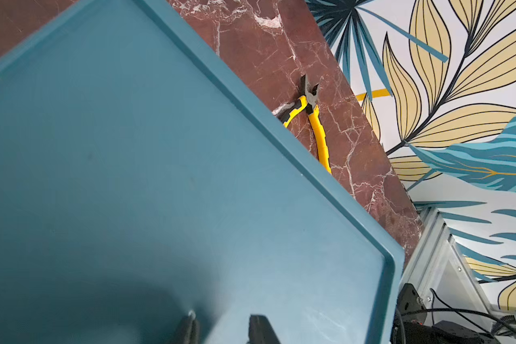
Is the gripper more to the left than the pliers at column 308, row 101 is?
Yes.
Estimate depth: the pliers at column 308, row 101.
474 mm.
